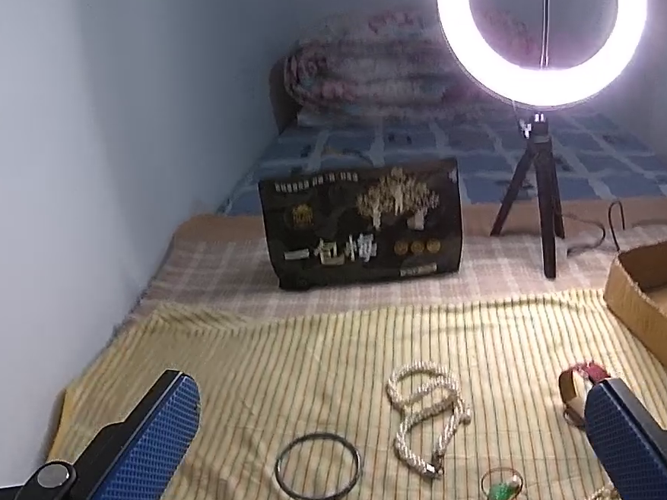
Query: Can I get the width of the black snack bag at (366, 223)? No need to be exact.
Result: 0.14 meters
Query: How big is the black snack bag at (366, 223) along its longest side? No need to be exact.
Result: 0.24 meters
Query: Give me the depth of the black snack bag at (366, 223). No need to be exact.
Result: 0.56 meters
